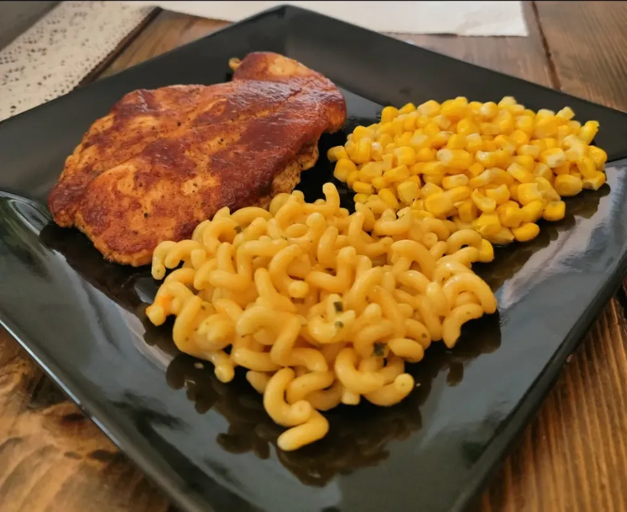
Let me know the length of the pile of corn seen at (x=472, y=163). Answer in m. 0.119 m
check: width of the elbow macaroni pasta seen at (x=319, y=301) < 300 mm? yep
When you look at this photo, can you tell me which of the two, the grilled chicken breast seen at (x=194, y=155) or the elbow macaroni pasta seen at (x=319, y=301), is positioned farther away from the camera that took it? the grilled chicken breast
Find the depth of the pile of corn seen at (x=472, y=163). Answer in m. 0.375 m
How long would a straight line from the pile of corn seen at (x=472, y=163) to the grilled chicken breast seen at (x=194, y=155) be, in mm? 118 mm
